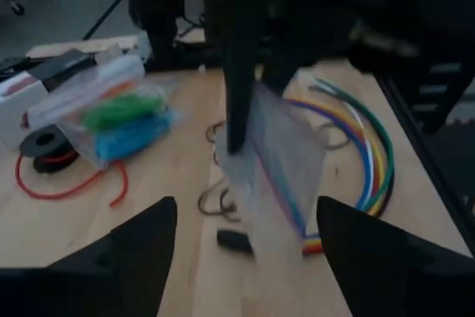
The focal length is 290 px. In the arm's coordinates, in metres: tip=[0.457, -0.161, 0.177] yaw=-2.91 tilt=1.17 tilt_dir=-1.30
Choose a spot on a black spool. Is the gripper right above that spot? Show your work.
Black spool: pixel (45, 145)
Going straight down, the gripper lands: below the image
Offset right in the image ≈ -0.262 m
Offset up in the image ≈ 0.221 m
Image right, in the arm's axes = (cos(yaw), sin(yaw)) = (cos(-2.91), sin(-2.91)) = (-0.973, -0.230)
Image up, in the arm's axes = (-sin(yaw), cos(yaw)) = (0.230, -0.973)
Move = offset right × image right + offset up × image up = -0.262 × (-0.973, -0.230) + 0.221 × (0.230, -0.973) = (0.306, -0.155) m
New position = tip + move = (0.457, -0.161) + (0.306, -0.155) = (0.763, -0.316) m
Distance to move = √(0.306² + (-0.155)²) = 0.343 m
Lined up (within 0.02 m)? 0.343 ≥ 0.02, so no
